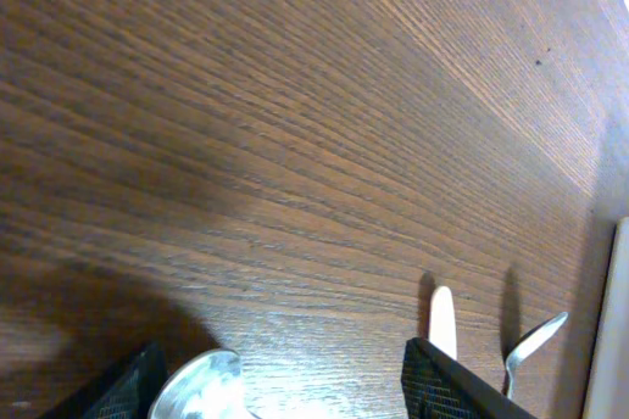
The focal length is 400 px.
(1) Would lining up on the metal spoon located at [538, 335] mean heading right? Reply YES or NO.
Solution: YES
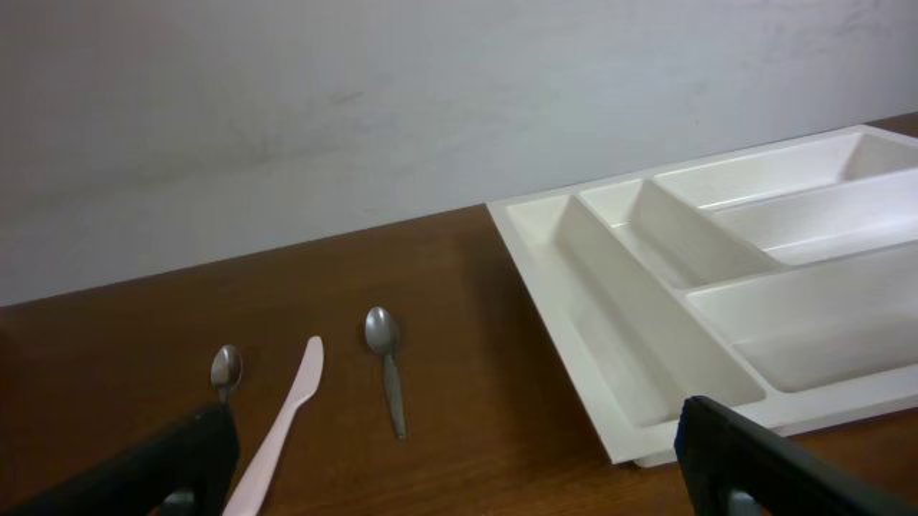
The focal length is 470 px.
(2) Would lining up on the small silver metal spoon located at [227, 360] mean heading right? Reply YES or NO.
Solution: NO
